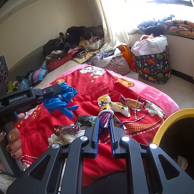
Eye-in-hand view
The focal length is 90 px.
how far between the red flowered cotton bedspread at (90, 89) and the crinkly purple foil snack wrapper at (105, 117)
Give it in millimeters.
297 mm
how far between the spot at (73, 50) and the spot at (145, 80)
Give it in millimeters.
1363 mm
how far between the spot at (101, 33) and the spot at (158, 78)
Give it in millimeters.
1384 mm
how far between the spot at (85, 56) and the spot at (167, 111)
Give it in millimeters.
1648 mm
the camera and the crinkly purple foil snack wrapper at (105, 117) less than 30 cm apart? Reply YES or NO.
YES
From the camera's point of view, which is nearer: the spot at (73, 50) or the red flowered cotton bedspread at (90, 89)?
the red flowered cotton bedspread at (90, 89)
